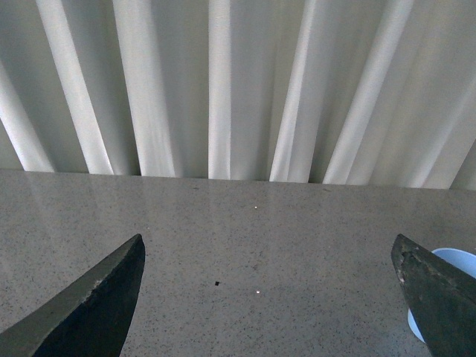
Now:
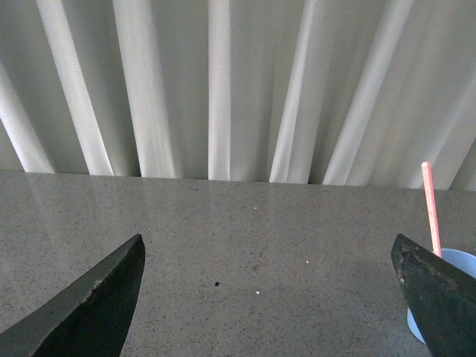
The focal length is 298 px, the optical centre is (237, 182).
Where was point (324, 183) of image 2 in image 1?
[325, 182]
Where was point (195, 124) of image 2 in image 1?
[195, 123]
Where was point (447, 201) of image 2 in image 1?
[448, 201]
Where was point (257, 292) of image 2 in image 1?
[257, 292]
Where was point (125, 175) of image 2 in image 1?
[125, 174]
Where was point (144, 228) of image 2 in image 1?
[144, 227]
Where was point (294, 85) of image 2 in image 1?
[294, 84]
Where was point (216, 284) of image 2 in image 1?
[216, 283]
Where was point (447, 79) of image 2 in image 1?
[448, 78]
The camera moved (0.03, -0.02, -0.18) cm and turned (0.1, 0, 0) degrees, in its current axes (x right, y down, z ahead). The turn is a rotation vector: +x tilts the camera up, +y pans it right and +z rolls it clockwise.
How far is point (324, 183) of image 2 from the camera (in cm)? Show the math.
Same point in image 1: (325, 182)
Lens distortion: small
Without the rotation = (325, 182) rotated by (-0.1, 0, 0) degrees = (325, 183)
Shift in x = 325 - 324 = 1 px, too small to triangulate
Estimated depth ~ 66.2 cm
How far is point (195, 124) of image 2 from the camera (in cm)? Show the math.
Same point in image 1: (195, 123)
Lens distortion: small
Without the rotation = (195, 123) rotated by (-0.1, 0, 0) degrees = (195, 124)
Shift in x = 195 - 195 = 0 px, too small to triangulate
Estimated depth ~ 61.8 cm
